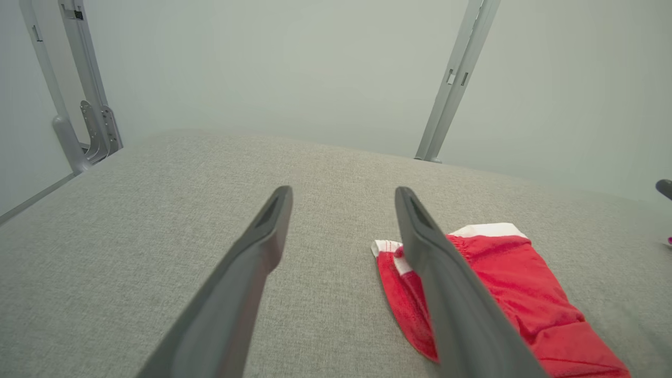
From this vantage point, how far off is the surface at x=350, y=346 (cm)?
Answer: 18.4 cm
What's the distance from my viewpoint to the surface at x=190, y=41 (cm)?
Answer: 57.0 cm
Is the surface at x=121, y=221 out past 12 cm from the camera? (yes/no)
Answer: yes
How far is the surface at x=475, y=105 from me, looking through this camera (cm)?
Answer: 60.3 cm
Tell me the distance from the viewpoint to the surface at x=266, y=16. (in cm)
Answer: 53.1 cm
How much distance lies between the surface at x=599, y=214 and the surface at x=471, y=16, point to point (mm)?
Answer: 430 mm
